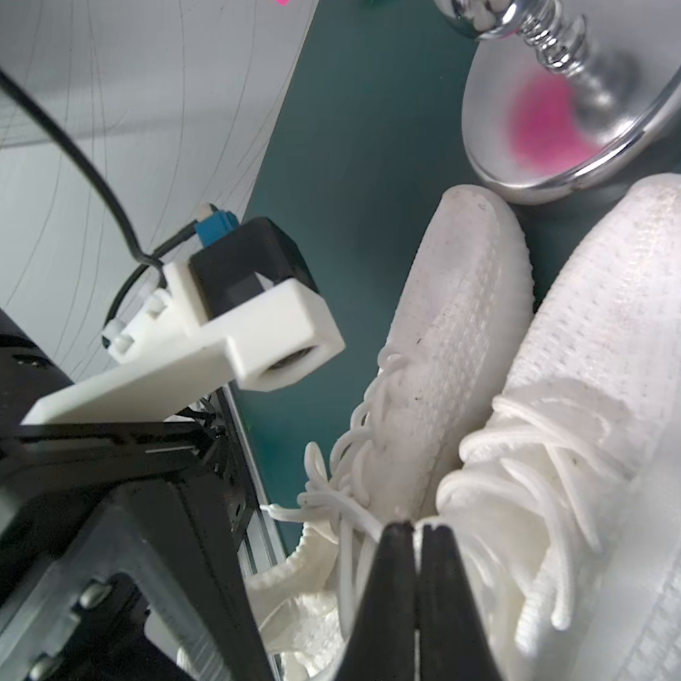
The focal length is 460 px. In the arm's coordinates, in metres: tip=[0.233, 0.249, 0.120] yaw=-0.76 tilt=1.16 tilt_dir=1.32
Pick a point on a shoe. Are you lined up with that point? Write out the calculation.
Shoe: at (630, 500)
Where the gripper would land if lowered straight down: (542, 555)
Offset right in the picture ≈ 0.018 m
Offset up in the picture ≈ 0.013 m
Picture right, in the arm's axes = (cos(yaw), sin(yaw)) = (cos(-0.76), sin(-0.76)) = (0.725, -0.689)
Picture up, in the arm's axes = (-sin(yaw), cos(yaw)) = (0.689, 0.725)
Move = offset right × picture right + offset up × picture up = 0.018 × (0.725, -0.689) + 0.013 × (0.689, 0.725) = (0.022, -0.003) m
Goal = tip + move = (0.233, 0.249) + (0.022, -0.003) = (0.255, 0.246) m
Distance to move = √(0.022² + (-0.003)²) = 0.022 m
Lined up (within 0.02 m)? 0.022 ≥ 0.02, so no
